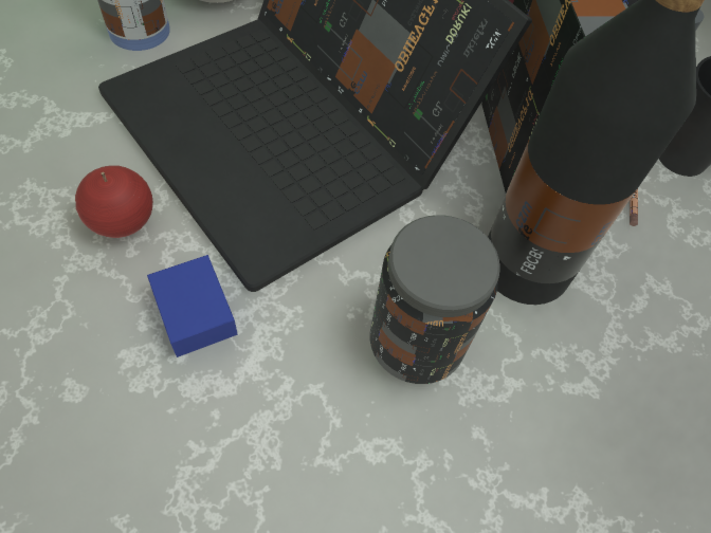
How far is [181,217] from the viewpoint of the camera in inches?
24.26

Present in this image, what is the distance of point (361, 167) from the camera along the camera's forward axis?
64.6cm

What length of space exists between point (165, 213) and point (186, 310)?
0.129m

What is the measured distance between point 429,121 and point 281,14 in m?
0.237

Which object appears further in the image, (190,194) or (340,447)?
(190,194)

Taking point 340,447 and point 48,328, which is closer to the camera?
point 340,447

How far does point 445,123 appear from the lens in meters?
0.601

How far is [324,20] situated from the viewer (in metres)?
0.680

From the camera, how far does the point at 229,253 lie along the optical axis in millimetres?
585

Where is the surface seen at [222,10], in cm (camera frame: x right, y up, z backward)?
(-15.9, 30.8, -77.4)

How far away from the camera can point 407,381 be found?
0.535m

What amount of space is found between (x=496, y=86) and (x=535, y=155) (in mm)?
229

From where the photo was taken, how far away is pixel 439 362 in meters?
0.499

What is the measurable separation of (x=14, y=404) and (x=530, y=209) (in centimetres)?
43.4

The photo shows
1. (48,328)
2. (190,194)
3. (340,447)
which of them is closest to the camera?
(340,447)

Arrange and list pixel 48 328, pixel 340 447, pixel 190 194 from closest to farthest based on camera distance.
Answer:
pixel 340 447, pixel 48 328, pixel 190 194

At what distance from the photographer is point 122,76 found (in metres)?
0.690

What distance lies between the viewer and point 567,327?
58.0 centimetres

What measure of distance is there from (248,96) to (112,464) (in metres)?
0.389

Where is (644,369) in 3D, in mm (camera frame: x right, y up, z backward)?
(256, -91, -563)

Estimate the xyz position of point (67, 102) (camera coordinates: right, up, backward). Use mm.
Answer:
(-303, 173, -682)

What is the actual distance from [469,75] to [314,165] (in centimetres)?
17.4
